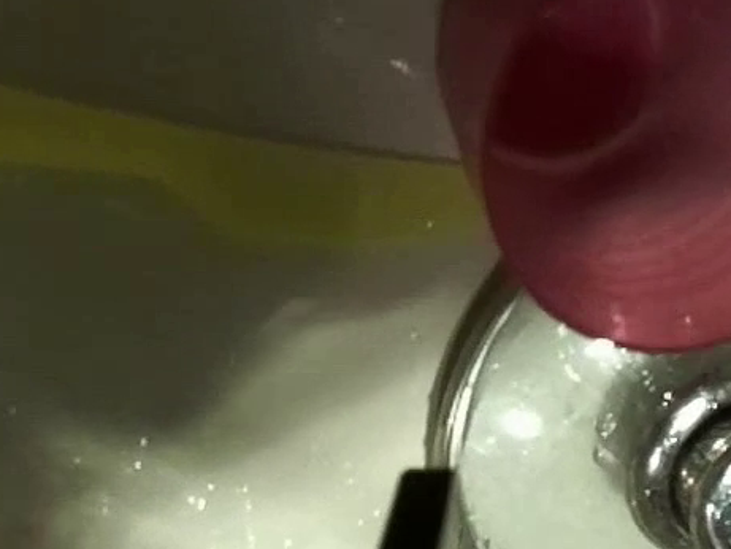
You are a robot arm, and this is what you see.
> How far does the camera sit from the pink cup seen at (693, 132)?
~24.7 cm
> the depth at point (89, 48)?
~25.3 cm
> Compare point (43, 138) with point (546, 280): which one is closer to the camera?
point (546, 280)
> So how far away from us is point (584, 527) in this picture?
~31.2 cm
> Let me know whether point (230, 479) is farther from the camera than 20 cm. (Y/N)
Y
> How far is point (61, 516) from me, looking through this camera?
~27.7 cm
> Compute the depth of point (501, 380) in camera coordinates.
~29.0 cm
